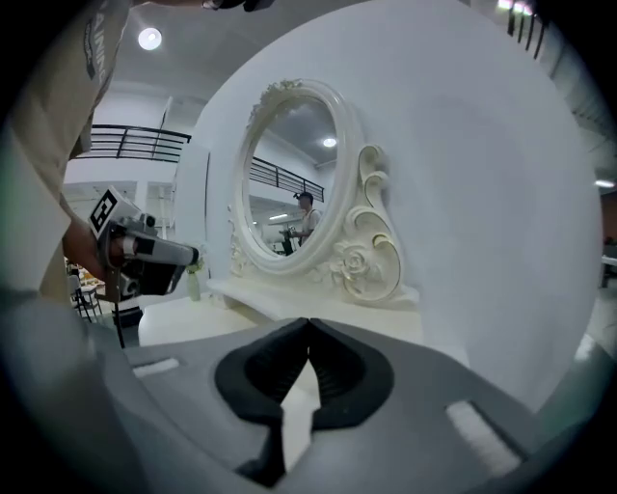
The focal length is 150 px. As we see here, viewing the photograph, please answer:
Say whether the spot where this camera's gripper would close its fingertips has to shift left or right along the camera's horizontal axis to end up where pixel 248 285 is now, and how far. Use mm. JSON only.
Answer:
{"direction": "left", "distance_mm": 215}

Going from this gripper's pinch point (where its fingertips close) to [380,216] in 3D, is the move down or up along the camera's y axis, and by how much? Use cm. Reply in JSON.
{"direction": "up", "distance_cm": 10.8}

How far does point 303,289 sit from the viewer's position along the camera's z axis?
387mm

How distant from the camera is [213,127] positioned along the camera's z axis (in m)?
1.046

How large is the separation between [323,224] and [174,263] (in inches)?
10.80

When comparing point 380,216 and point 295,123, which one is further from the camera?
point 295,123

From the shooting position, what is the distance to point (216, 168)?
912 millimetres

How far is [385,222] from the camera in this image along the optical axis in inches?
9.73

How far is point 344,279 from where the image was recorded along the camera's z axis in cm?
30.4

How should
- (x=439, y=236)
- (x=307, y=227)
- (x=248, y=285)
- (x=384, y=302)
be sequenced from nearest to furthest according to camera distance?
(x=439, y=236)
(x=384, y=302)
(x=307, y=227)
(x=248, y=285)

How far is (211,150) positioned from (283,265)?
1.369m

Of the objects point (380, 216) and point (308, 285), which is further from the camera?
point (308, 285)

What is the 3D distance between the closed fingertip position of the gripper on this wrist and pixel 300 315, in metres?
0.182

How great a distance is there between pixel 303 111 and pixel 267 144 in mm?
191

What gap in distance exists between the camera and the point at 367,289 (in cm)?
27.7

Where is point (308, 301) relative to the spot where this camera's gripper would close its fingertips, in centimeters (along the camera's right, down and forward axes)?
(0.3, 8.0, 23.3)

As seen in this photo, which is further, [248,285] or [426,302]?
[248,285]

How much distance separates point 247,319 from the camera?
415 millimetres

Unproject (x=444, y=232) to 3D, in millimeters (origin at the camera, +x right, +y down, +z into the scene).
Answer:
(230, -25, 195)

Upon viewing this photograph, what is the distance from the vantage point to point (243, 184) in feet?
1.901

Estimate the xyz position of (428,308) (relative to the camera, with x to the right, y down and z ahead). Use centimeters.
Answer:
(21.9, 11.4, 21.3)

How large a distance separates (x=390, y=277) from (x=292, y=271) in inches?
9.48

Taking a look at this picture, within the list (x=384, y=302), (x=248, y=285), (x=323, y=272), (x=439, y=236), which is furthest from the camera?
(x=248, y=285)

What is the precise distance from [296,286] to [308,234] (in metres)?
0.147

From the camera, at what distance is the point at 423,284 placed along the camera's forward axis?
0.717ft

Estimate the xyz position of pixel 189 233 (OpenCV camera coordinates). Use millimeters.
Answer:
(-951, -106, 959)

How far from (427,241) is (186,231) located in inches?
54.43
